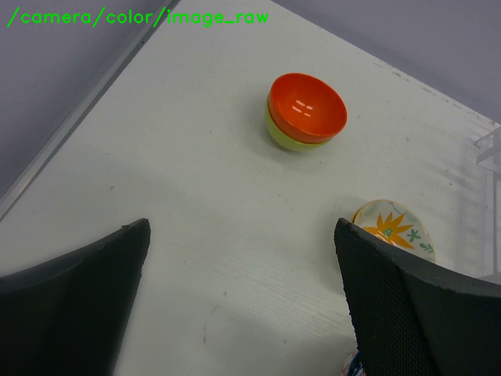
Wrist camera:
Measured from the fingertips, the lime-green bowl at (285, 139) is 28.8 cm away.
